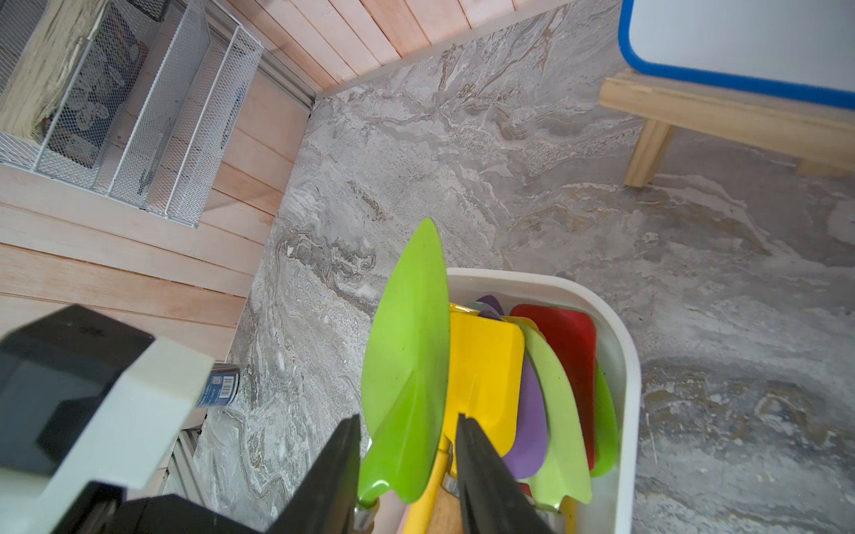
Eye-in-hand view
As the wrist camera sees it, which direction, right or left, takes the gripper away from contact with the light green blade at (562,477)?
Left
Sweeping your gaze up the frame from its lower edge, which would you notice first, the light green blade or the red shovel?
The light green blade
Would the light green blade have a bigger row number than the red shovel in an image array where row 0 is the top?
Yes
